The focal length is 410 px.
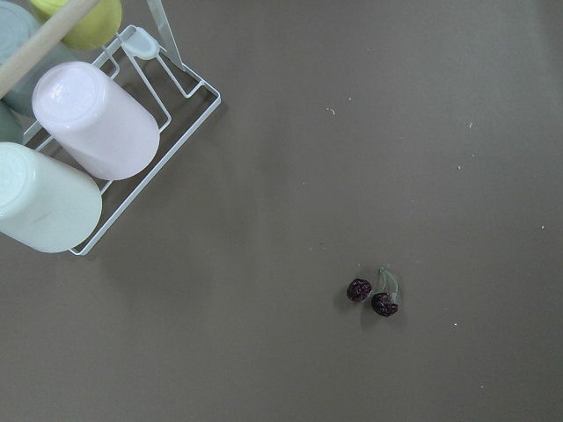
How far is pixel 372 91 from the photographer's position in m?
0.477

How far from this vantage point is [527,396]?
438 mm

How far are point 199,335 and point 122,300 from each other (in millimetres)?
87

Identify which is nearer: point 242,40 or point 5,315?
point 5,315

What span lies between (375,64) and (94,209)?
0.347m

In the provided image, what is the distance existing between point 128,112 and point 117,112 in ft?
0.047

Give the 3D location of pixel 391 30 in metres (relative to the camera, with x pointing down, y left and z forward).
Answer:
(-0.220, -0.132, 0.491)

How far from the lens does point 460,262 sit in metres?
0.455

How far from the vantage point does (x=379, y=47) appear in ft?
1.596

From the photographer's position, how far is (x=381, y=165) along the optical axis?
1.525 ft

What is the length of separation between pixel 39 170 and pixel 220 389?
269 mm

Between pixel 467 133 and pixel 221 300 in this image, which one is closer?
pixel 221 300

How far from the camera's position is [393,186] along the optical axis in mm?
462

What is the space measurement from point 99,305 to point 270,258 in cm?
18.1

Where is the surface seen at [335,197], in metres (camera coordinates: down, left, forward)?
(-0.018, -0.060, 0.455)

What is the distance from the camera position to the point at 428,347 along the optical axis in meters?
0.438

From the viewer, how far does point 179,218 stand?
0.439 meters

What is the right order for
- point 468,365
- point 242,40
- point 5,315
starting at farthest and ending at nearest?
point 242,40, point 468,365, point 5,315

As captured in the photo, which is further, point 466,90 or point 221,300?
point 466,90

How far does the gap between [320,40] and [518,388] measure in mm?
447

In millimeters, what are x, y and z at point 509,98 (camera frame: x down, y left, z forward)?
(-139, -273, 490)

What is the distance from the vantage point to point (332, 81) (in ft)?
1.560

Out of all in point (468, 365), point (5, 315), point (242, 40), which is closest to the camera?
point (5, 315)
